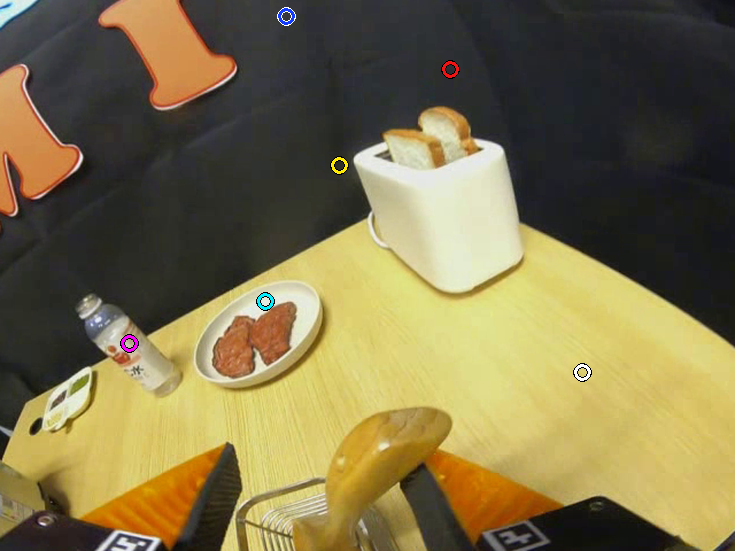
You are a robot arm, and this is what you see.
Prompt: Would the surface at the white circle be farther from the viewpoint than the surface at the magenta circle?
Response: no

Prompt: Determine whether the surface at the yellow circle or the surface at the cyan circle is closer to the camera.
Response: the surface at the cyan circle

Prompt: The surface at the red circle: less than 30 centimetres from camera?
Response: no

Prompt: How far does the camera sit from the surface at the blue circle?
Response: 47.0 centimetres

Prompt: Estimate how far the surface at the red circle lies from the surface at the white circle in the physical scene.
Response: 63.5 centimetres

